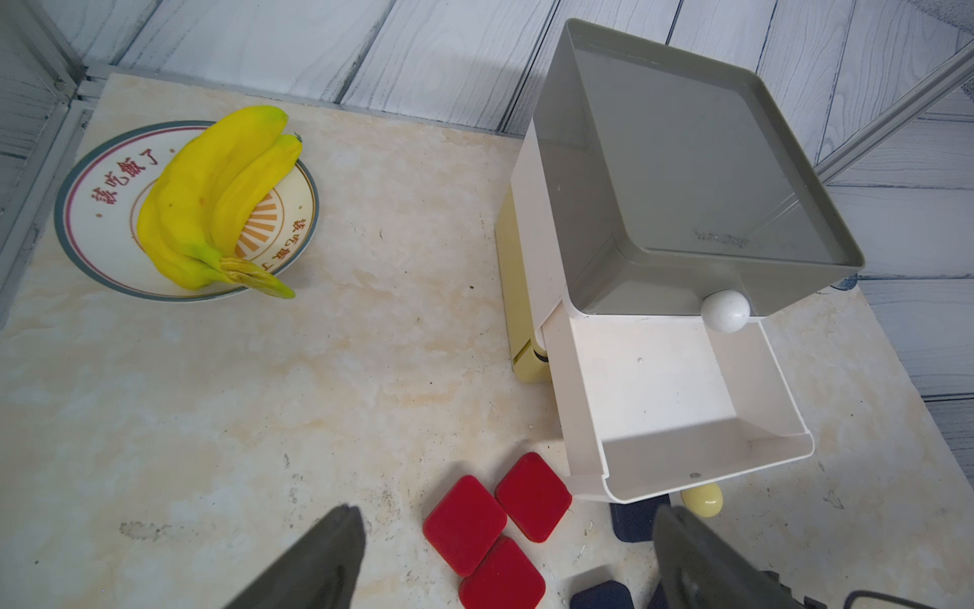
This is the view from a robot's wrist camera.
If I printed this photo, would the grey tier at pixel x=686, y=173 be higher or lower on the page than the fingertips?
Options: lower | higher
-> higher
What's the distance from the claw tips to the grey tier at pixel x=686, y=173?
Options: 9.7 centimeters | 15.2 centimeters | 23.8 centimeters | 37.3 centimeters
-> 23.8 centimeters
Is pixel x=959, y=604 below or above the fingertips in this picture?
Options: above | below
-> below
